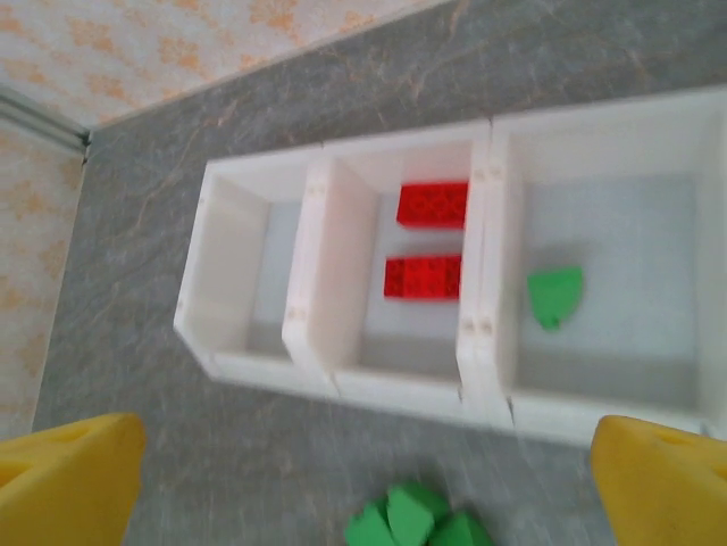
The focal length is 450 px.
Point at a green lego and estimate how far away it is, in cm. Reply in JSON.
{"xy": [553, 289], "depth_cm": 26.7}
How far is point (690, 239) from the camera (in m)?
0.267
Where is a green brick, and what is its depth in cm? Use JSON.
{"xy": [460, 529], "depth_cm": 27.6}
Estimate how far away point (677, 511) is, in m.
0.070
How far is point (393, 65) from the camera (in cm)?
41.2
